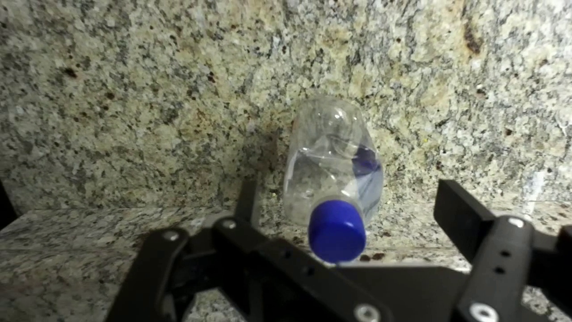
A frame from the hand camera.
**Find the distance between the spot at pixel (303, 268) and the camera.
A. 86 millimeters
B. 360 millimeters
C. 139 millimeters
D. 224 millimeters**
A

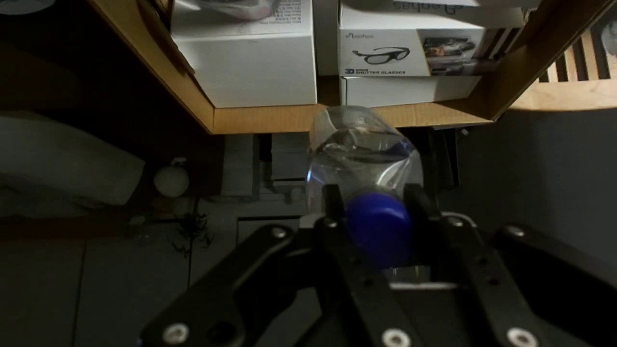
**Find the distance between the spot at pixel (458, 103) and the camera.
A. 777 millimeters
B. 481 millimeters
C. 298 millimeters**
B

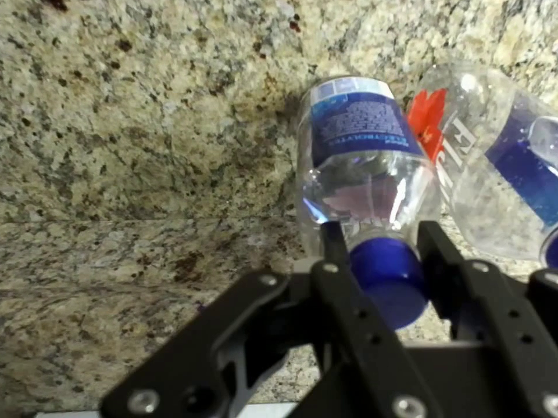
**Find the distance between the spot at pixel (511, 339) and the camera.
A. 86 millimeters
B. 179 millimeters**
A

